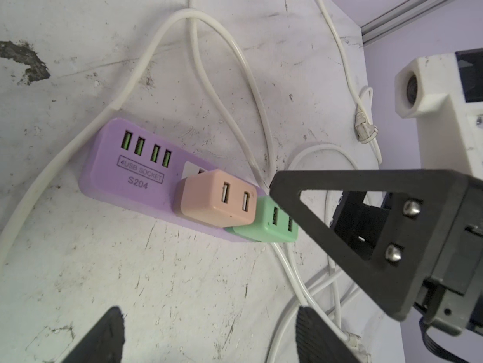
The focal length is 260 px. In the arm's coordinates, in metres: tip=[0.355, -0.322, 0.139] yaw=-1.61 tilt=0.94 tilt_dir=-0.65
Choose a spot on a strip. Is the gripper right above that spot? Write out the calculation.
Strip: at (131, 174)
Spot straight below the gripper: (107, 287)
Error right in the picture: about -0.002 m
Error up in the picture: about 0.070 m
Picture right, in the arm's axes = (cos(yaw), sin(yaw)) = (cos(-1.61), sin(-1.61)) = (-0.039, -0.999)
Picture up, in the arm's axes = (-sin(yaw), cos(yaw)) = (0.999, -0.039)
Move = error right * picture right + error up * picture up = -0.002 * (-0.039, -0.999) + 0.070 * (0.999, -0.039) = (0.070, -0.001) m
Goal = tip + move = (0.355, -0.322) + (0.070, -0.001) = (0.425, -0.323) m
Distance to move = sqrt(0.070^2 + (-0.001)^2) = 0.070 m
Lined up (within 0.02 m)? 0.070 >= 0.02, so no
